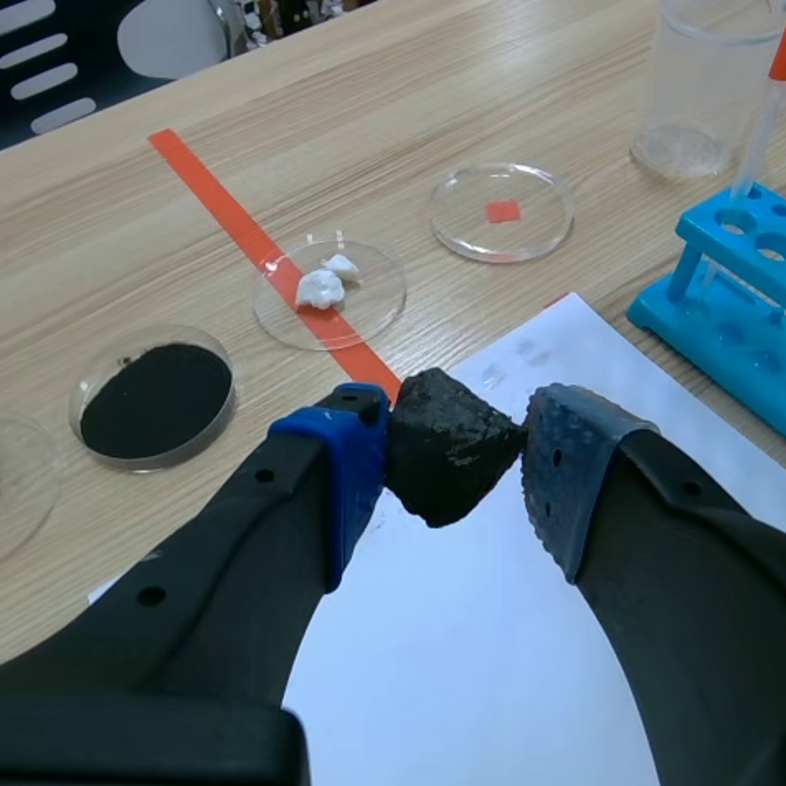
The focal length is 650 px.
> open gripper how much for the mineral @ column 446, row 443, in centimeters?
Width-wise, the mineral @ column 446, row 443 comes in at 2.8 cm.
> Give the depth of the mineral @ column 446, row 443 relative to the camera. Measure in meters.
The estimated depth of the mineral @ column 446, row 443 from the camera is 0.138 m.
